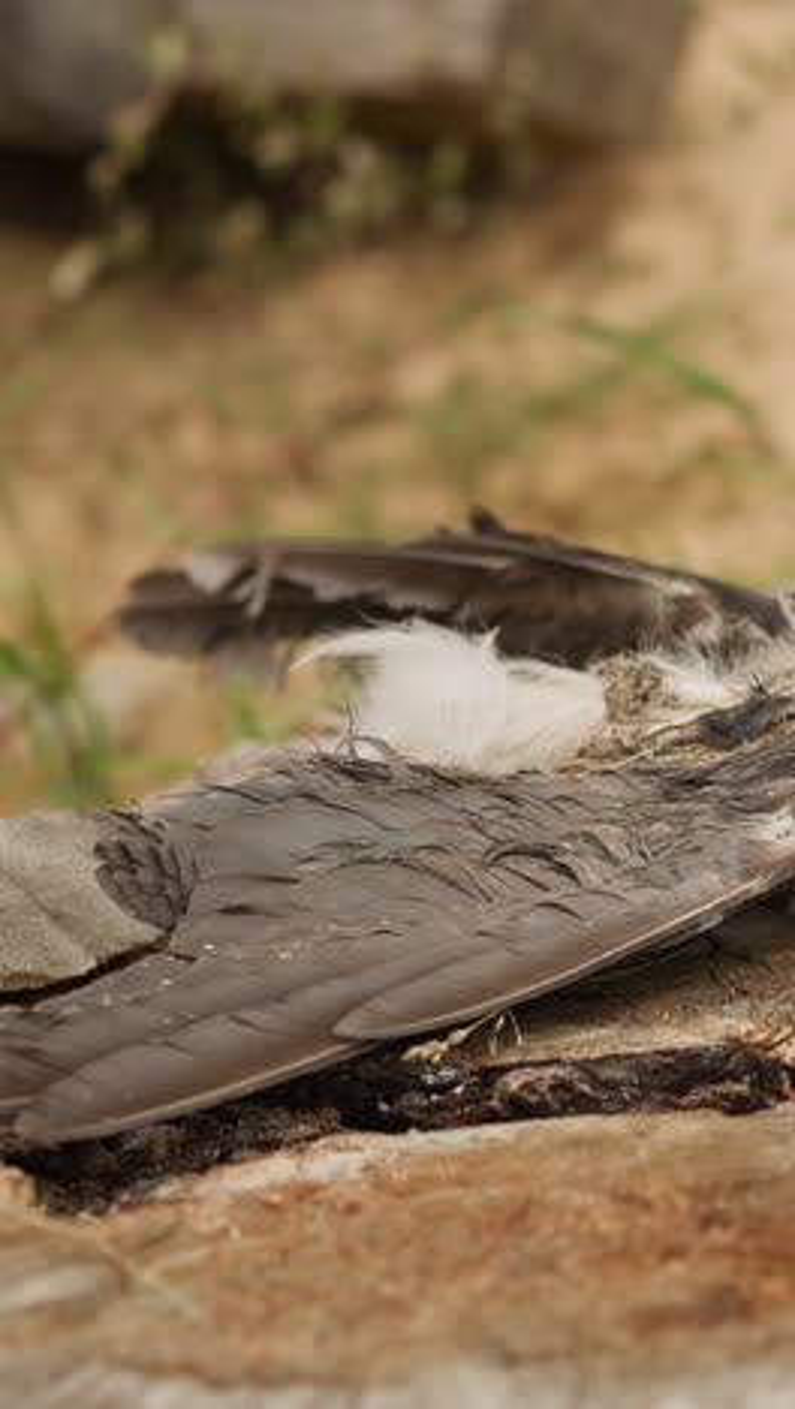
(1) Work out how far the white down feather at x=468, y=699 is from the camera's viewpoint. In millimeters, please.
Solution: 540 millimetres.
